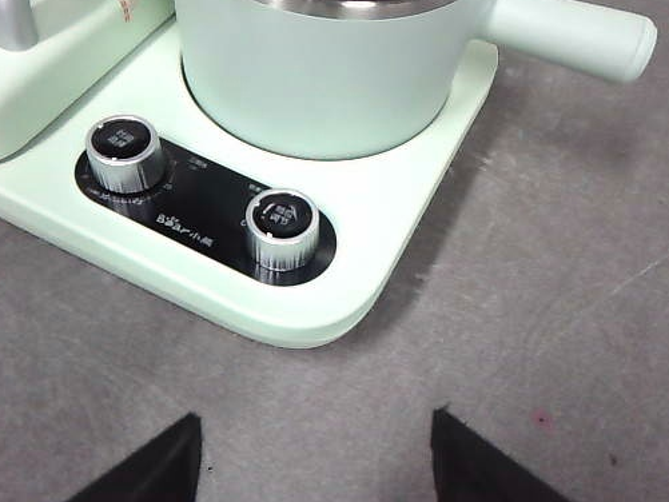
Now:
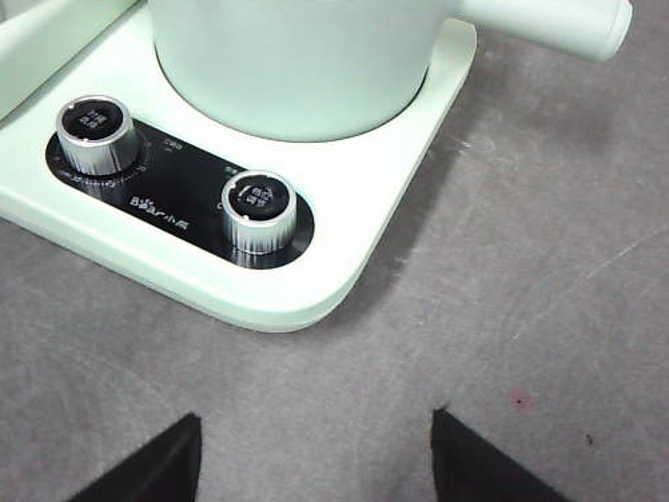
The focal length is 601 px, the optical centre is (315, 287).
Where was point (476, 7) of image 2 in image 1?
[498, 29]
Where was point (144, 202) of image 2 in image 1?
[170, 219]
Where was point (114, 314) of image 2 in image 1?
[138, 328]
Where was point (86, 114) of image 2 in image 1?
[115, 133]
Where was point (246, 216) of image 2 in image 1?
[269, 234]
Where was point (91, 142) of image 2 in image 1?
[119, 161]
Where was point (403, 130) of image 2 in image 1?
[425, 147]
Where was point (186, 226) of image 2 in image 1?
[210, 243]
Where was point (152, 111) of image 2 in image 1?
[179, 130]
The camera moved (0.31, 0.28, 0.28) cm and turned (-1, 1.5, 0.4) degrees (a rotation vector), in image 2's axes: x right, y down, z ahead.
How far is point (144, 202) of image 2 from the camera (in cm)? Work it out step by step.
Match in image 1: (170, 219)
Lens distortion: small
With the camera's turn undone = (170, 219) rotated by (1, -1.5, -0.4) degrees = (152, 209)
Shift in x = 152 - 144 = 8 px, too small to triangulate
Depth by eye: about 28.0 cm
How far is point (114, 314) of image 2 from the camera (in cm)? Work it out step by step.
Match in image 1: (138, 328)
Lens distortion: small
With the camera's turn undone = (138, 328) rotated by (1, -1.5, -0.4) degrees = (121, 319)
Shift in x = 121 - 114 = 7 px, too small to triangulate
Depth by eye: about 30.9 cm
